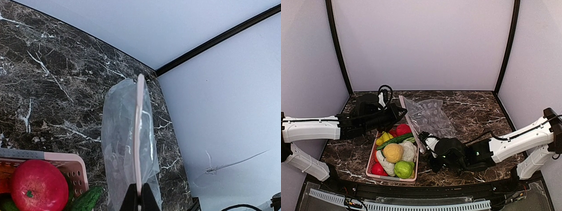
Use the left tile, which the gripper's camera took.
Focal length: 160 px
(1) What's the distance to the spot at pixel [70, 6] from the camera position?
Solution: Approximately 39.3 cm
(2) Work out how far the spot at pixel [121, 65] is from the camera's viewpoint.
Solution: Approximately 58.6 cm
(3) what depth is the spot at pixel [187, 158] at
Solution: Approximately 74.0 cm
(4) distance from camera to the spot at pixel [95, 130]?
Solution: Approximately 36.7 cm
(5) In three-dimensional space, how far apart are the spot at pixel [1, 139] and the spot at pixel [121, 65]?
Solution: Approximately 48.1 cm
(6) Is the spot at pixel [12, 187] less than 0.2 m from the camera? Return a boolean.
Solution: True
